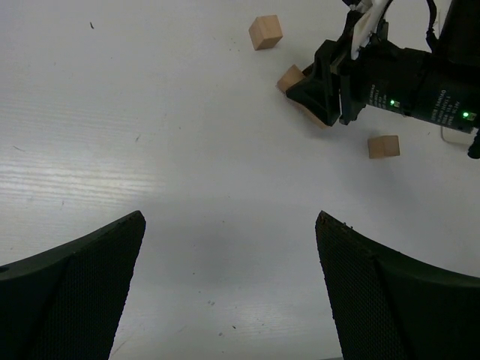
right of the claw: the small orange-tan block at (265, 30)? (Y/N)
Y.
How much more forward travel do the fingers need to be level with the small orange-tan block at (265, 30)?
29.8 centimetres.
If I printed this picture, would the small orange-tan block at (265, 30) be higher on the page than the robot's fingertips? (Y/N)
Y.
